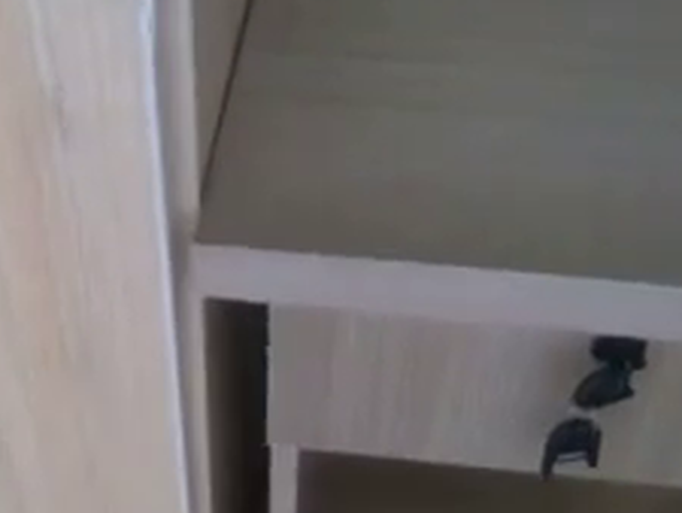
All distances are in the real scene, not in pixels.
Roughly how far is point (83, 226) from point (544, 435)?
234mm

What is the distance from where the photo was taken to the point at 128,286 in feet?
1.294

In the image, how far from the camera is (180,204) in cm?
37.8

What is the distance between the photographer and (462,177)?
419 mm

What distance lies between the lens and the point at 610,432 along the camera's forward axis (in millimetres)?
457

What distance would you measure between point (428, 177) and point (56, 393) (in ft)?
0.630

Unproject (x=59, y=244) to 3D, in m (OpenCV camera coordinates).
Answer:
(-0.110, -0.004, 0.380)

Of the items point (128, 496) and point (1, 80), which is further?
point (128, 496)

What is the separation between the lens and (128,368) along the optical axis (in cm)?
42.8

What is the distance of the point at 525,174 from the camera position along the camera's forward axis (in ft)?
1.387

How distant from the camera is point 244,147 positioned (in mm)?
422

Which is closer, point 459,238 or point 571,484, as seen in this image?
point 459,238

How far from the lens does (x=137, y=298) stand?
15.68 inches

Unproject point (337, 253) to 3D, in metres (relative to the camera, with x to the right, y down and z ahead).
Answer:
(-0.002, 0.000, 0.381)

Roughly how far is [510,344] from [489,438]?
0.067 metres

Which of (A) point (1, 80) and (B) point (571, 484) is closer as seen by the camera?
(A) point (1, 80)

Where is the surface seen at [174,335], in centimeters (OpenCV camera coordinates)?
(-7.0, 3.4, 41.3)

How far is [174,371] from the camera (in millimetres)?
428

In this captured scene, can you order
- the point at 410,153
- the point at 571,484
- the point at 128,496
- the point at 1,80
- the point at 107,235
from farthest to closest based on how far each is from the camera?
the point at 571,484
the point at 128,496
the point at 410,153
the point at 107,235
the point at 1,80

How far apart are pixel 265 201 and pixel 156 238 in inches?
1.92

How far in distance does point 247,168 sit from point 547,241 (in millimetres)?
123

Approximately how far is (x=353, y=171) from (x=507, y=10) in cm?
15.1

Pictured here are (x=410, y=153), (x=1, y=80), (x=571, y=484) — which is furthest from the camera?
(x=571, y=484)
